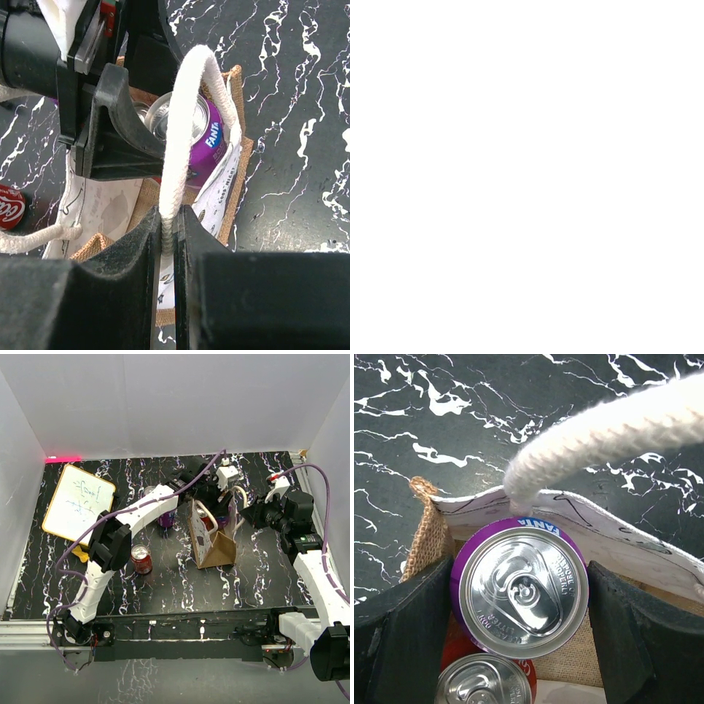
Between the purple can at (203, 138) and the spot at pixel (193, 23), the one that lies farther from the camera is the spot at pixel (193, 23).
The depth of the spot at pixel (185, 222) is 112 millimeters.
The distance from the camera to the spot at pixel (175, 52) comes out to 215 millimeters.
